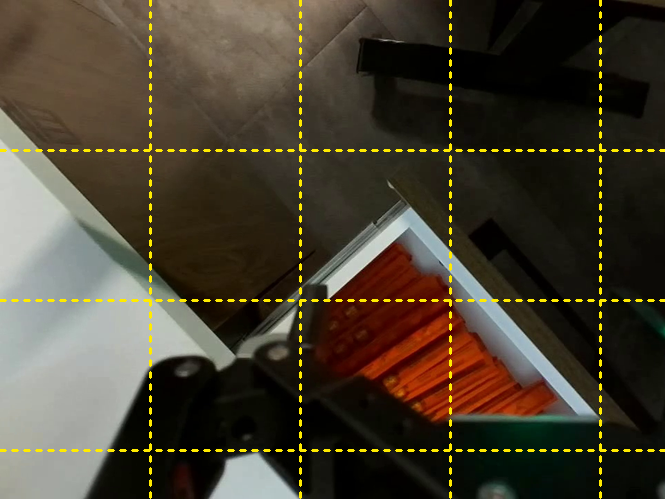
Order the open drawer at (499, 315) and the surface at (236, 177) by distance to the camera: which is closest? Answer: The open drawer at (499, 315)
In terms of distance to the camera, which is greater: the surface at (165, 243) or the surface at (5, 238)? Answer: The surface at (165, 243)
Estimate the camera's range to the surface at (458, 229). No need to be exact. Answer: 429 mm
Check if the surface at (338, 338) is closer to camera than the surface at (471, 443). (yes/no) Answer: No
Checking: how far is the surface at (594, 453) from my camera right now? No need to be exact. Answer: 85 mm
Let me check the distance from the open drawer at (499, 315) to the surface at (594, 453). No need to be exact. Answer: 370 mm
